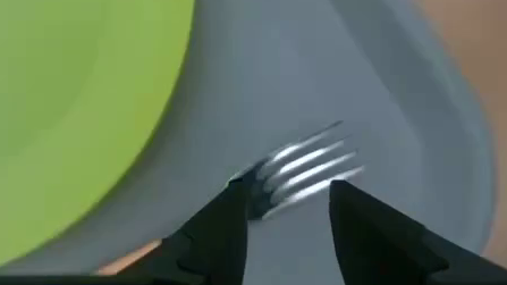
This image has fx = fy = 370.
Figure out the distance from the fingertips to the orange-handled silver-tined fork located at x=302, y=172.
~0.053 metres
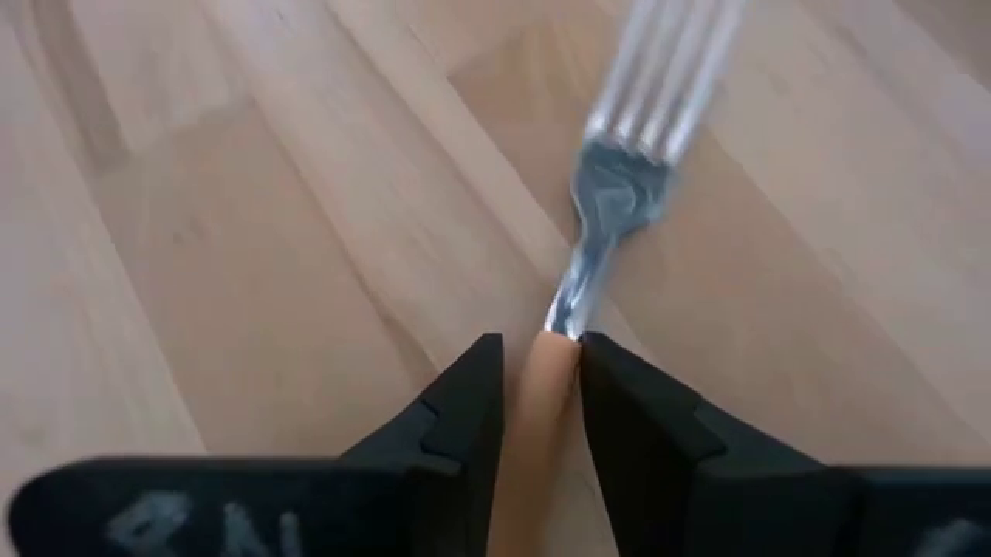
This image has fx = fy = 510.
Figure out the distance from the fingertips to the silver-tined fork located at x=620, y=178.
~0.043 metres
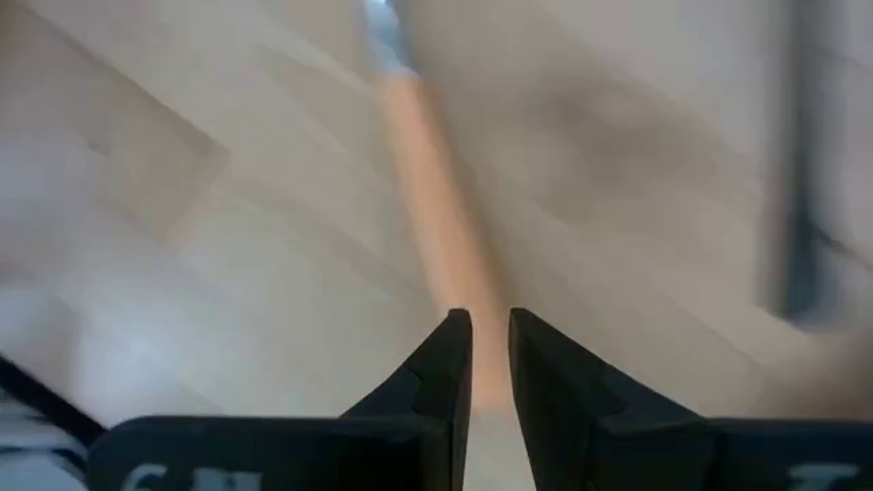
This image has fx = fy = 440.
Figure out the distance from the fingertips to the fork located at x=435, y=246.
~0.049 metres
